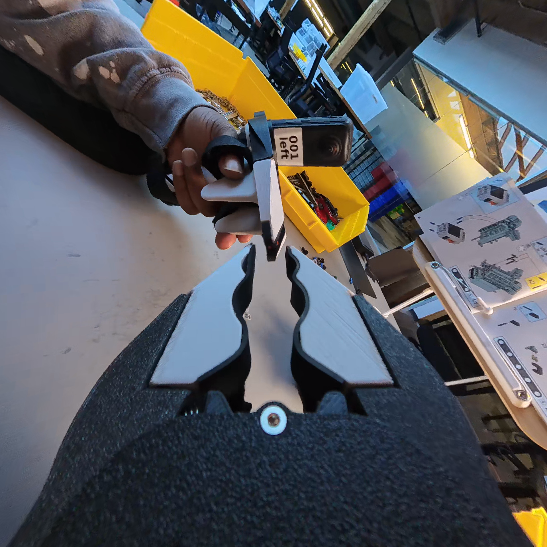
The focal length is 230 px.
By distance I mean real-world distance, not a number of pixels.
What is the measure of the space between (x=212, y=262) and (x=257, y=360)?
121mm

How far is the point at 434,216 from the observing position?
37.9 centimetres

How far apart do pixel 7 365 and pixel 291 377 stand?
0.738 feet

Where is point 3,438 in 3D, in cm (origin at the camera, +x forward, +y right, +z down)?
(11.2, -13.2, 8.1)

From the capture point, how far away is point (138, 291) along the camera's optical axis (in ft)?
0.635

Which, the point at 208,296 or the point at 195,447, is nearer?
the point at 195,447

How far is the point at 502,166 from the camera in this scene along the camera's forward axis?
140.45 inches

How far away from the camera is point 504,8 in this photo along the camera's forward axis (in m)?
3.538

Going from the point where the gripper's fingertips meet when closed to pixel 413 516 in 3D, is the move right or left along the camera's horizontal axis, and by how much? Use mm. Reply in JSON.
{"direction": "right", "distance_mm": 24}

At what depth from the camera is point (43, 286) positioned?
0.500 ft

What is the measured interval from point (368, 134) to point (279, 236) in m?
3.763

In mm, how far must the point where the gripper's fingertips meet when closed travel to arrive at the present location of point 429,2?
6877

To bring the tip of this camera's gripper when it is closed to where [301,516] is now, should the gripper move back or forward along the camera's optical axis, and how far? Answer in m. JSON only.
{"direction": "back", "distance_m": 0.113}

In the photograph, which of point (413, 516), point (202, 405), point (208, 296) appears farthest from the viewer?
point (208, 296)

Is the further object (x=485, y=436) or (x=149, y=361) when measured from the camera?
(x=485, y=436)

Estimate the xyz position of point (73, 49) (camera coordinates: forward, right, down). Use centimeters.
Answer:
(20.6, -17.9, -20.1)

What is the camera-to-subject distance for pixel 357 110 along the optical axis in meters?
3.012

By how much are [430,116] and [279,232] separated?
19.343ft

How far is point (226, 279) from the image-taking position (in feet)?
0.345

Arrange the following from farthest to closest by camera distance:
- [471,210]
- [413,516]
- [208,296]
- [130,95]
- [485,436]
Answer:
[485,436]
[471,210]
[130,95]
[208,296]
[413,516]

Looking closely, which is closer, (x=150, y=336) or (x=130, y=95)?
(x=150, y=336)

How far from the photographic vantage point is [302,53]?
4241 mm

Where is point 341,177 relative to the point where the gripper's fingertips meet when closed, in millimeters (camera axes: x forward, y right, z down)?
(489, 190, -253)

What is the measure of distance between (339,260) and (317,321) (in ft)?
1.637

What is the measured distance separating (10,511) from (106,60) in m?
0.319

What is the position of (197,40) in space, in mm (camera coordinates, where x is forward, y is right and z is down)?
(387, -129, -394)

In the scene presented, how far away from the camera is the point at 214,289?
0.099 m
